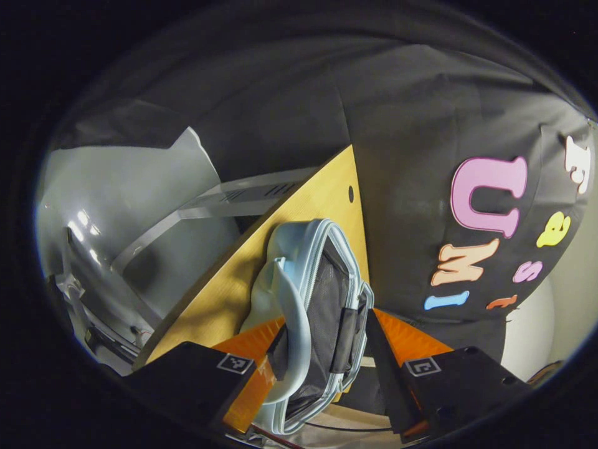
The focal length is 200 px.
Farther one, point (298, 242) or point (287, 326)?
point (298, 242)
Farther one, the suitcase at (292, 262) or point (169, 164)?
point (169, 164)
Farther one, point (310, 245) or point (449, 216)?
point (449, 216)
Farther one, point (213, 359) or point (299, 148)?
point (299, 148)
